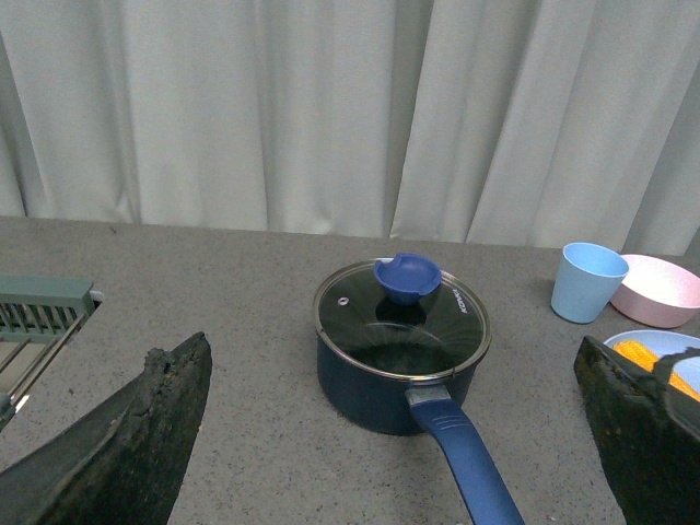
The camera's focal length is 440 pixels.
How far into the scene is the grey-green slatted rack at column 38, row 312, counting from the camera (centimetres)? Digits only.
56.5
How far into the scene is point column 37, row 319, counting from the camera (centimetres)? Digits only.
57.3
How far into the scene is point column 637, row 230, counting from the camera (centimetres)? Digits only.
72.1
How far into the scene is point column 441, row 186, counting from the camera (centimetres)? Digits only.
65.9
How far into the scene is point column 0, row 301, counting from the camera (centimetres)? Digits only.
55.2
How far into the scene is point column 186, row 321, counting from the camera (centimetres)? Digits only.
52.1
